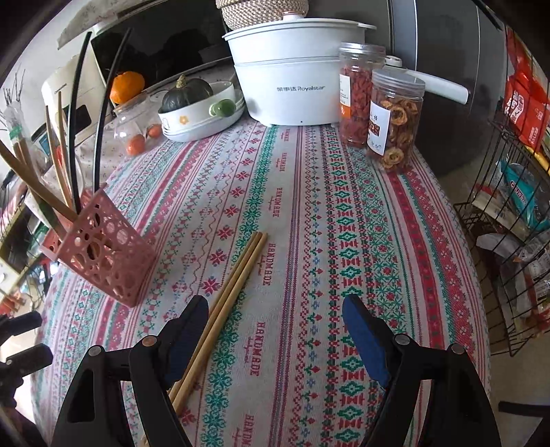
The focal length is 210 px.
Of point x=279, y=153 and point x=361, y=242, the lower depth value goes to point x=361, y=242.
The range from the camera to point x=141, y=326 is 0.155 m.
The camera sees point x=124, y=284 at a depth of 0.159 m.
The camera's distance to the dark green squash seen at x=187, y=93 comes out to 0.274 m.
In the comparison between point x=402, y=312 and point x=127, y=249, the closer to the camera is point x=402, y=312.
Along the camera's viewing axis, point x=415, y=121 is 0.159 m out.
